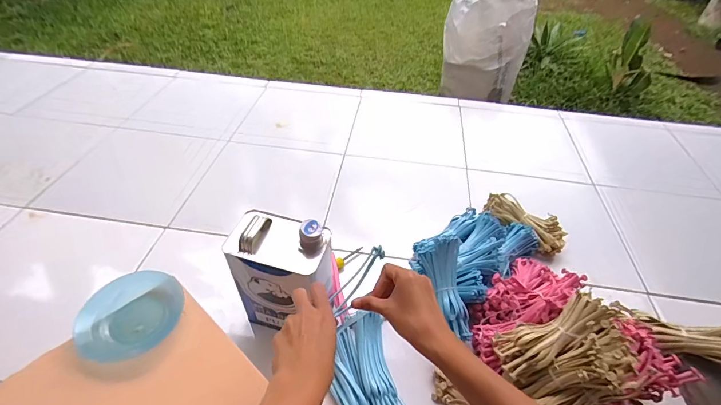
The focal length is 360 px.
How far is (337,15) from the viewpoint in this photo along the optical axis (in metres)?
2.565

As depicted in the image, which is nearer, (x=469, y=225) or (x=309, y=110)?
(x=469, y=225)

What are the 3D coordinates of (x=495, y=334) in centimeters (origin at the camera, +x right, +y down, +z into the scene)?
(23.3, 22.8, 62.6)

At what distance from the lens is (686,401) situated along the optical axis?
672mm

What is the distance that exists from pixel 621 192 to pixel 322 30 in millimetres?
1963

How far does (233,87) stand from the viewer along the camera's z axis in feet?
4.616

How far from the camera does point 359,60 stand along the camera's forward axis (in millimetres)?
2154

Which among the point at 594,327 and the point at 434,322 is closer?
the point at 434,322

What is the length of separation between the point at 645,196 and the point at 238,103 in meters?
1.414

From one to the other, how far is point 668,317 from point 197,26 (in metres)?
2.675

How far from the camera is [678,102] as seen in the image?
199.1cm

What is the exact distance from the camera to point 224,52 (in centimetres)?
209.1

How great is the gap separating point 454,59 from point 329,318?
1.486m

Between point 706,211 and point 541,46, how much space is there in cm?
134.0

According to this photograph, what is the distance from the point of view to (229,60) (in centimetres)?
203.7

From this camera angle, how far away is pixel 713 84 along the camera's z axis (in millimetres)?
2063

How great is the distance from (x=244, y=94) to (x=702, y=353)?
1.458 meters

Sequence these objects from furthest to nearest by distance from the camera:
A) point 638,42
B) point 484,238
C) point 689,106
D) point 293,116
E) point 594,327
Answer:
point 689,106
point 638,42
point 293,116
point 484,238
point 594,327

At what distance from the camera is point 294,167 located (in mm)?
1132

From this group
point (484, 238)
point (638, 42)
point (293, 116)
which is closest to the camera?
point (484, 238)

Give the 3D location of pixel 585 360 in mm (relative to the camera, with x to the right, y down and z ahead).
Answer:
(344, 241, 554)

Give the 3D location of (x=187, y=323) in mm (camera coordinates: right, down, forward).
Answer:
(-228, 160, 481)

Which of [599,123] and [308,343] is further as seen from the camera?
[599,123]
